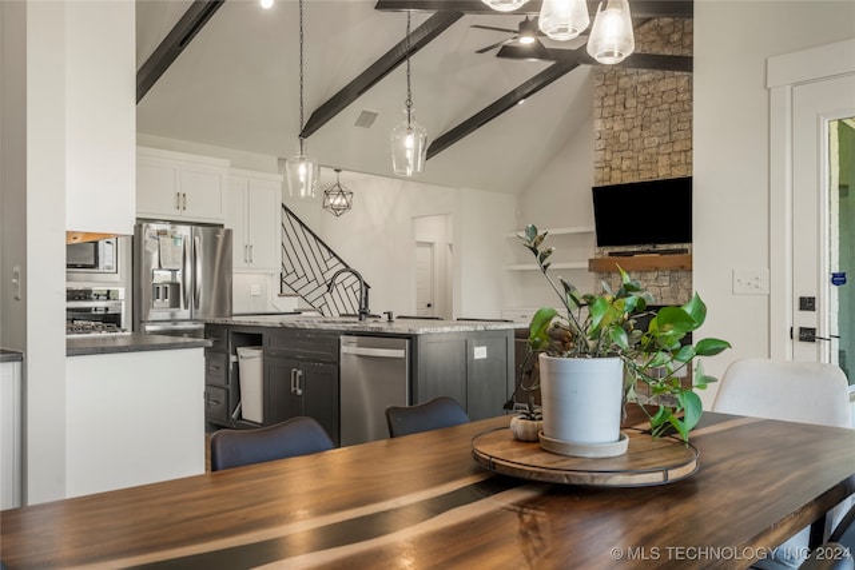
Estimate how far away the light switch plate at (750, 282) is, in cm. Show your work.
Edge pixels: (732, 282), (768, 282)
Actual size ≈ 19.0 cm
Size in the image = 768 - 732 = 36 px
Focal length ≈ 630 px
Depth = focal length · actual size / size in the image = 630 · 19.0 / 36 = 332.5 cm
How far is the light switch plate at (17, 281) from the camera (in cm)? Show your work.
Edge pixels: (15, 266), (17, 301)
Actual size ≈ 13.6 cm
Size in the image = √((17 - 15)² + (301 - 266)²) = 35 px
Depth = focal length · actual size / size in the image = 630 · 13.6 / 35 = 244.8 cm
